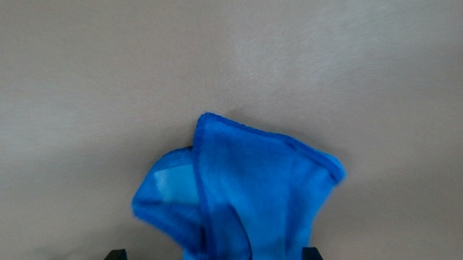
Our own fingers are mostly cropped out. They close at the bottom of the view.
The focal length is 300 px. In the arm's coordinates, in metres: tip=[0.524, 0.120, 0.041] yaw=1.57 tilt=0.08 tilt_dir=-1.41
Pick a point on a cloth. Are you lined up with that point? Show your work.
Cloth: at (238, 197)
Where the gripper would land: (219, 237)
Gap right in the picture ≈ 0.012 m
Gap up in the picture ≈ 0.026 m
Picture right, in the arm's axes = (cos(yaw), sin(yaw)) = (cos(1.57), sin(1.57)) = (0.001, 1.000)
Picture up, in the arm's axes = (-sin(yaw), cos(yaw)) = (-1.000, 0.001)
Move = gap right · picture right + gap up · picture up = 0.012 · (0.001, 1.000) + 0.026 · (-1.000, 0.001) = (-0.026, 0.012) m
Goal = tip + move = (0.524, 0.120) + (-0.026, 0.012) = (0.498, 0.132) m
Length of the move = √((-0.026)² + 0.012²) = 0.029 m
Lined up (within 0.02 m)? 0.029 ≥ 0.02, so no
